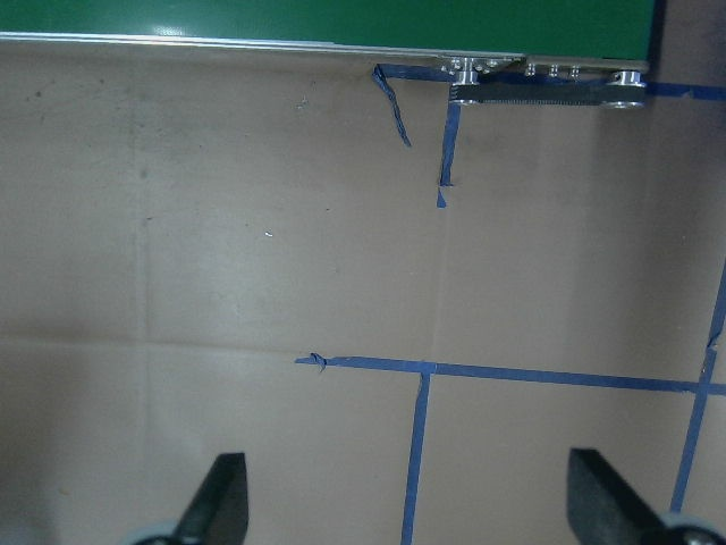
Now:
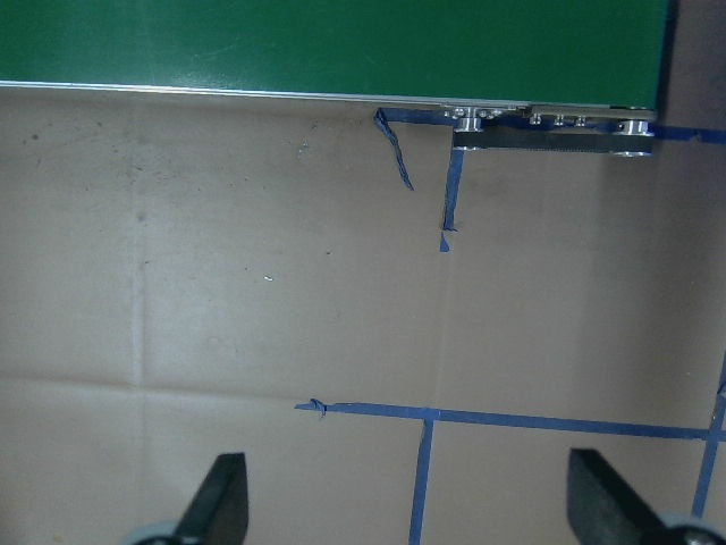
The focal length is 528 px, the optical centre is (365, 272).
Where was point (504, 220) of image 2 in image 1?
[499, 176]
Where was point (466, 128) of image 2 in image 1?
[463, 82]
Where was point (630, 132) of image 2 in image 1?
[622, 82]
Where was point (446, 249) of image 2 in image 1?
[443, 204]
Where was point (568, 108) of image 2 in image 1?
[562, 59]
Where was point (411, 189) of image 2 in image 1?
[408, 145]
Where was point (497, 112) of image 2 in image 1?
[493, 64]
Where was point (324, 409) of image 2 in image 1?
[324, 363]
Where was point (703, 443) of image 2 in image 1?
[693, 396]
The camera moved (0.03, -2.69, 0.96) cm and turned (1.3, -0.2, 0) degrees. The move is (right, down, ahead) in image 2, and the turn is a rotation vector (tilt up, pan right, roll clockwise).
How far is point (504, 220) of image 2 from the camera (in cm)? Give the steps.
Match in image 1: (499, 176)
Lens distortion: small
Without the rotation = (499, 176) rotated by (-1.3, 0.2, 0) degrees = (500, 188)
Disparity in y = 188 - 220 = -32 px
Pixels from centre = 188 - 272 = -84 px
Depth = (focal length · move down - pixels from centre · move ahead) / disparity = (528 · (-2.69) - (-84) · 0.96) / (-32) = (-1420.32 - (-80.64)) / (-32) = -1339.68 / (-32) = 41.9 cm
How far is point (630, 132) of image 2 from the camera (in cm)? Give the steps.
Match in image 1: (622, 82)
Lens distortion: small
Without the rotation = (622, 82) rotated by (-1.3, 0.2, 0) degrees = (622, 95)
Disparity in y = 95 - 132 = -37 px
Pixels from centre = 95 - 272 = -177 px
Depth = (focal length · move down - pixels from centre · move ahead) / disparity = (528 · (-2.69) - (-177) · 0.96) / (-37) = (-1420.32 - (-169.92)) / (-37) = -1250.4 / (-37) = 33.8 cm
